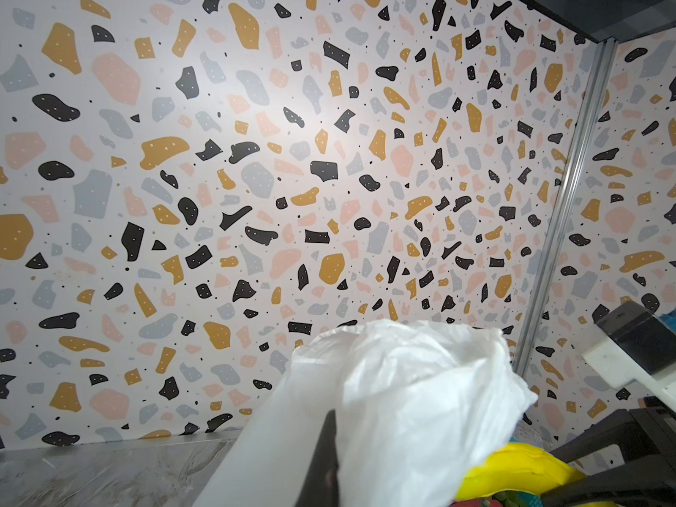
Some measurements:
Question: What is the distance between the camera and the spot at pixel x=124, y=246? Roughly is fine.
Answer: Close to 48 centimeters.

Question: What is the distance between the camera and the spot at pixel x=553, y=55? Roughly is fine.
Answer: Close to 69 centimeters.

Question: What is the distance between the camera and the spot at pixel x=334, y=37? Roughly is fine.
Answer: Close to 53 centimeters.

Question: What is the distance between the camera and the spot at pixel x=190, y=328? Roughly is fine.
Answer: Close to 53 centimeters.

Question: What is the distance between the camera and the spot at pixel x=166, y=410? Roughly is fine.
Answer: Close to 54 centimeters.

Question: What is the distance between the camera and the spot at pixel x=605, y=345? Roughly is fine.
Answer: Close to 17 centimeters.

